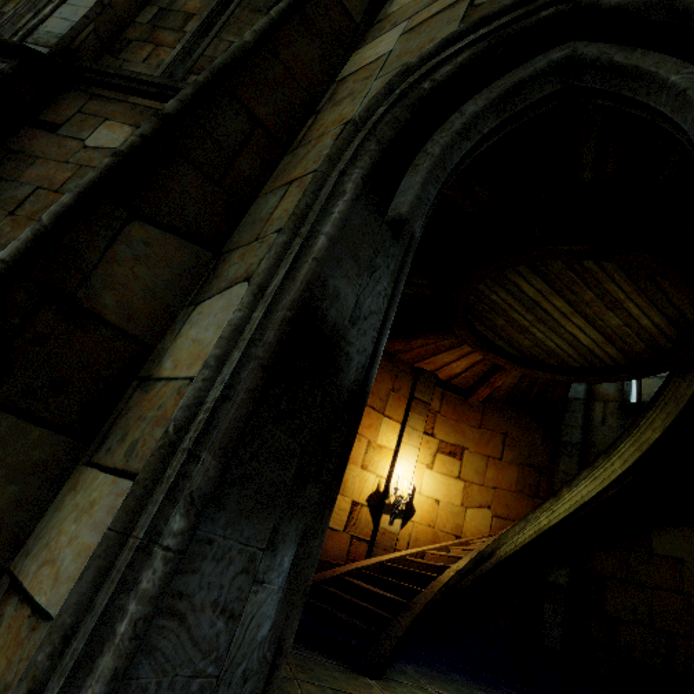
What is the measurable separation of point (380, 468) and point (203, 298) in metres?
7.78

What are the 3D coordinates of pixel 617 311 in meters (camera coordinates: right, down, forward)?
(3.92, -0.50, 6.18)

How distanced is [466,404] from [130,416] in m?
9.41

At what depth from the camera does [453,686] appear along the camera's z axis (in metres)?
6.39

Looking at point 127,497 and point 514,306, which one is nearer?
point 127,497

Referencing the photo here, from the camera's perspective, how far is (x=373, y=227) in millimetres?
2125

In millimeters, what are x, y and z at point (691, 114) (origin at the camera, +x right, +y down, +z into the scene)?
(1493, -1000, 1853)

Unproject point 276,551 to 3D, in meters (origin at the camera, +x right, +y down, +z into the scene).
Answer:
(-0.25, 0.74, 1.59)

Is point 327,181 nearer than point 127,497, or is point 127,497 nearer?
point 127,497

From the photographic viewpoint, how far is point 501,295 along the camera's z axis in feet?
22.0

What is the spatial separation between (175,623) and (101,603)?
207 mm

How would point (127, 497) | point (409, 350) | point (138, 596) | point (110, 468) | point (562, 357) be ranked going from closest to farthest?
point (138, 596) → point (127, 497) → point (110, 468) → point (562, 357) → point (409, 350)

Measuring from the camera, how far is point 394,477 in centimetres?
932

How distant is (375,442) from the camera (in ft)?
31.1

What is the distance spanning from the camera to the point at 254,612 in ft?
4.95

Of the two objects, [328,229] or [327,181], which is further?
[327,181]

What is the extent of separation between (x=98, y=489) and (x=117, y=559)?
0.53 metres

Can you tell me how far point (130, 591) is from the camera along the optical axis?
4.11 ft

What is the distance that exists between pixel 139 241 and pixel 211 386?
1130 millimetres

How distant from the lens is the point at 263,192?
2785 mm

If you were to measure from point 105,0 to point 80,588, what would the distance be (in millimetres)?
7768

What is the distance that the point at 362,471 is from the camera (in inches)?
360

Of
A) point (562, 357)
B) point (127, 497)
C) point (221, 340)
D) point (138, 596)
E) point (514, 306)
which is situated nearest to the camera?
point (138, 596)
